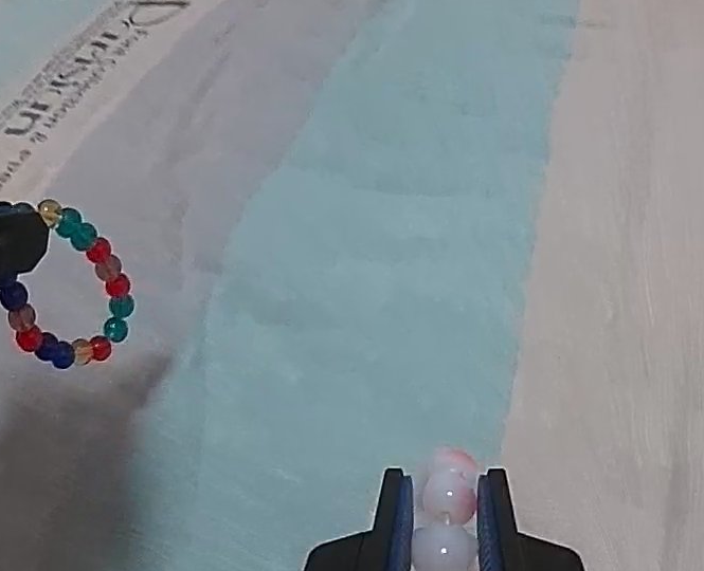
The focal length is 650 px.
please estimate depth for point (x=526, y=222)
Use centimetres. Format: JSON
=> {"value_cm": 31.8}
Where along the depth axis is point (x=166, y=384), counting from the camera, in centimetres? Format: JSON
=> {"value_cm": 28.4}
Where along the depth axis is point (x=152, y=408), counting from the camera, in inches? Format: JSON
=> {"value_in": 10.9}
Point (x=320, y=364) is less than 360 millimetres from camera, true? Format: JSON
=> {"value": true}
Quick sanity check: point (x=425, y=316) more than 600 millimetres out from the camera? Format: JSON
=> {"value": false}
